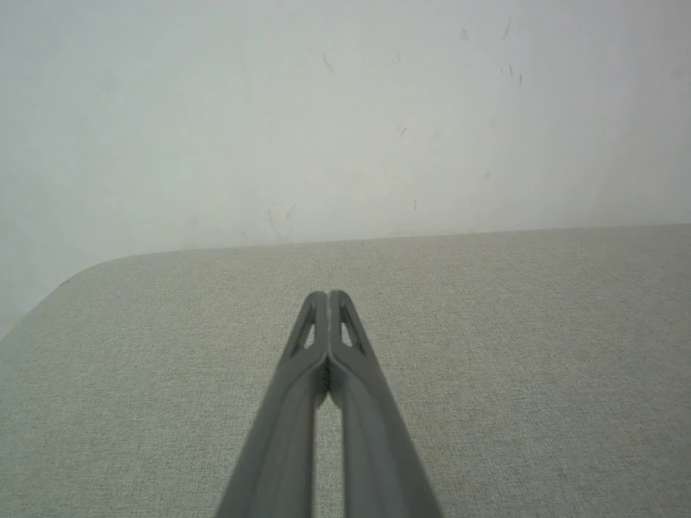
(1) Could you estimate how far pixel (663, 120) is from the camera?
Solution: ~0.582 m
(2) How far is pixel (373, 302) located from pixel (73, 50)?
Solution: ~0.566 m
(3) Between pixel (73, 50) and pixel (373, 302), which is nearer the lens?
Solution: pixel (373, 302)
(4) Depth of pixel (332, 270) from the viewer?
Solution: ~0.416 m
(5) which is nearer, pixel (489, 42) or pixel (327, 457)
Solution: pixel (327, 457)
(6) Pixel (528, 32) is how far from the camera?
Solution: ~0.502 m
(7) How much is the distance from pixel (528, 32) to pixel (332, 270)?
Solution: ~0.456 m
